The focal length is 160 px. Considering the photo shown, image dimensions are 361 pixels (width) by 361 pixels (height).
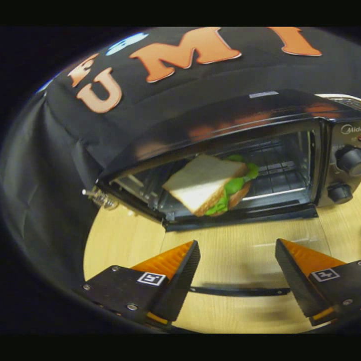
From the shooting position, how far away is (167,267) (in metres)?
0.101

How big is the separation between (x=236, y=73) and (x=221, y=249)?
1.771 feet

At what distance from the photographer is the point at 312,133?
0.108 meters

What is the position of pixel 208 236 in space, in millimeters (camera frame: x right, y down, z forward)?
(48, 123, 293)

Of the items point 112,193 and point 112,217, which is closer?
point 112,193

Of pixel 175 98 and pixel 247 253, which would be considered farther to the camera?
pixel 175 98

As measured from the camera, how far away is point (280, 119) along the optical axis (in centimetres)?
11.6

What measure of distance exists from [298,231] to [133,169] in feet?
0.868

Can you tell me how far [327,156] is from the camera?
0.107 m

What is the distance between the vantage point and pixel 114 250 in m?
0.456

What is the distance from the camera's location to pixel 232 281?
0.212 m

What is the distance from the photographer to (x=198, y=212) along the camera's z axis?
241mm

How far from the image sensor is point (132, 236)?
0.433 m

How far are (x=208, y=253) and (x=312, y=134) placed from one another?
270 millimetres

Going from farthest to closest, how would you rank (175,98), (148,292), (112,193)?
(175,98) > (112,193) > (148,292)

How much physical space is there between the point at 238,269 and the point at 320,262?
0.605 ft

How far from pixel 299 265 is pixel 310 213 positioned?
0.517 ft

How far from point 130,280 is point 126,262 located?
1.265 ft

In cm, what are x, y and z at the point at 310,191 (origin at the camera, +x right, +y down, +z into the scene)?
(17.1, 1.6, 16.8)

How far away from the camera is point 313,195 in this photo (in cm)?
16.5

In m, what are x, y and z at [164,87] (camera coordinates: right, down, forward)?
(-0.083, -0.356, 0.479)

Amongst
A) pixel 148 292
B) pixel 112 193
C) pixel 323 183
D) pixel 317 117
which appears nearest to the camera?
pixel 148 292

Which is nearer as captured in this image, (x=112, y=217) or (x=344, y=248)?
(x=344, y=248)
